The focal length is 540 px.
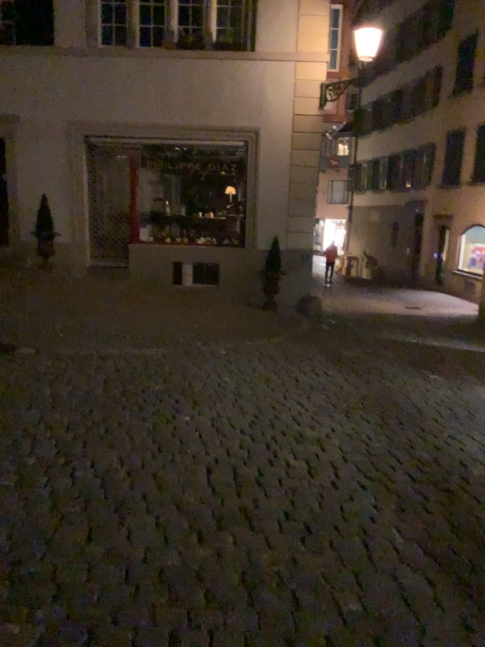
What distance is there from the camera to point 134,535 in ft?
7.85

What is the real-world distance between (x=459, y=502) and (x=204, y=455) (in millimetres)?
1520

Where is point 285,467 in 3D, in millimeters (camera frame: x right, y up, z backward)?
(271, -930, -3299)

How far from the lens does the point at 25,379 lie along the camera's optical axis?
4508 millimetres

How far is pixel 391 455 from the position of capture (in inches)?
144

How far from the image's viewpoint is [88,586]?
2.03 meters

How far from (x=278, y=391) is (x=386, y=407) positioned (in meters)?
0.96

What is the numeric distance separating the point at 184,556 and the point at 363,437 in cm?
201

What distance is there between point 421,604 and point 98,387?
312 cm

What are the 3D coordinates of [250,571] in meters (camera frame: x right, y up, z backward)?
(0.04, -1.06, -2.22)

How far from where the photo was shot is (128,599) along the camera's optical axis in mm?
1976

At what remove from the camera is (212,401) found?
4.43 meters

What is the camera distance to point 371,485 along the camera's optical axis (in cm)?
316

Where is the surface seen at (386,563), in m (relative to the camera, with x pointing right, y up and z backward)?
(0.65, -1.10, -2.39)

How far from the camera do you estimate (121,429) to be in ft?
11.9

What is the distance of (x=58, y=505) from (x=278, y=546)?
107 cm

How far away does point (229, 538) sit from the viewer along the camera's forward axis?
2457mm
